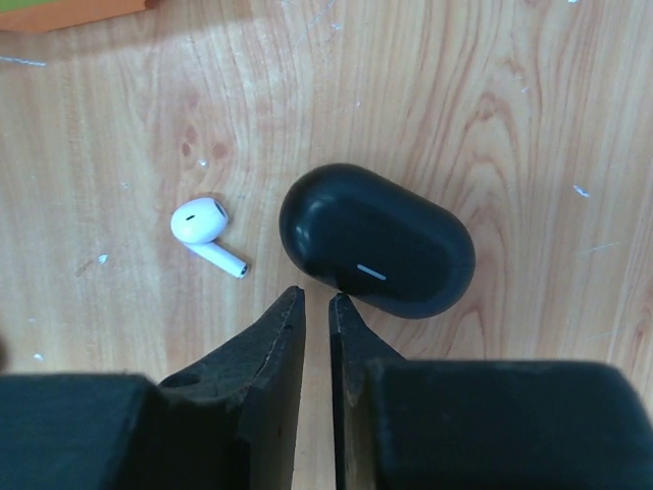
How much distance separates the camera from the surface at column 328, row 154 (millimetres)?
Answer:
151 mm
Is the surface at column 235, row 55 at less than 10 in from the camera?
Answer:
yes
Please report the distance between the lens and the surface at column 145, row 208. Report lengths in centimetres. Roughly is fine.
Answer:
15 cm
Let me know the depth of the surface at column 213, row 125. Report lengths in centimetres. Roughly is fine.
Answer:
15 cm
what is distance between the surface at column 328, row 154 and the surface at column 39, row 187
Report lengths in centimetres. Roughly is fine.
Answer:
10 cm
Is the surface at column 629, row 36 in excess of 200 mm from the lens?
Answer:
no
